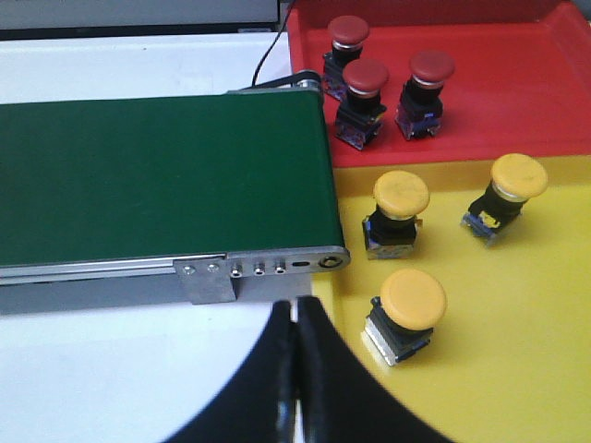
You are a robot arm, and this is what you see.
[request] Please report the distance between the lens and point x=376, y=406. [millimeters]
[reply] ~68 mm
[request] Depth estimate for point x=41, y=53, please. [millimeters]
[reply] ~518 mm
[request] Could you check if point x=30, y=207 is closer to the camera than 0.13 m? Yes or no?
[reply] no
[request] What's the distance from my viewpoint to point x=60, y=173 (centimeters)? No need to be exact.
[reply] ~33 cm
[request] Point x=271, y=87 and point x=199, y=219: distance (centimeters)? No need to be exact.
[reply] ~15 cm
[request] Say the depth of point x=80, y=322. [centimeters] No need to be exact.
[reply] ~34 cm
